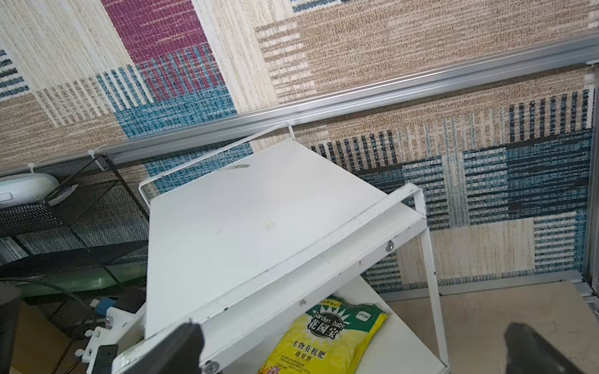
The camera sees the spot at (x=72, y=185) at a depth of 65.6 cm.
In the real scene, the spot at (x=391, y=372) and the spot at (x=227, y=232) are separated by 21.1 cm, point to point.
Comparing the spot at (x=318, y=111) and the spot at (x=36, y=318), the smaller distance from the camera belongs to the spot at (x=318, y=111).
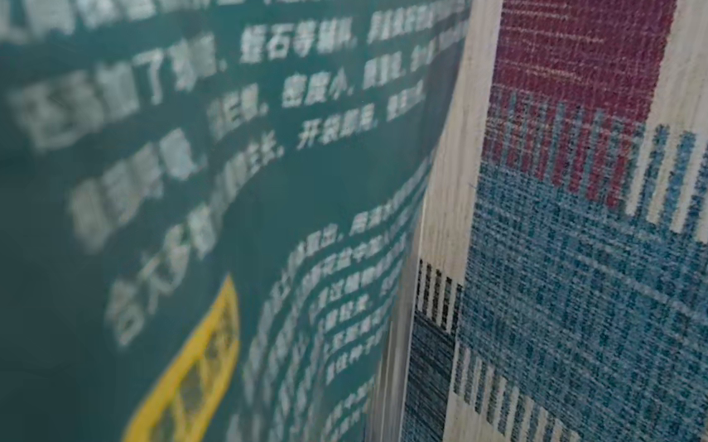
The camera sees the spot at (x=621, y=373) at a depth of 48.0 cm.
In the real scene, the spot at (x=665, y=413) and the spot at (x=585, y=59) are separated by 24.2 cm, point to point.
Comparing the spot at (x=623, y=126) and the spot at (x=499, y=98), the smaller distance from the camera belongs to the spot at (x=623, y=126).
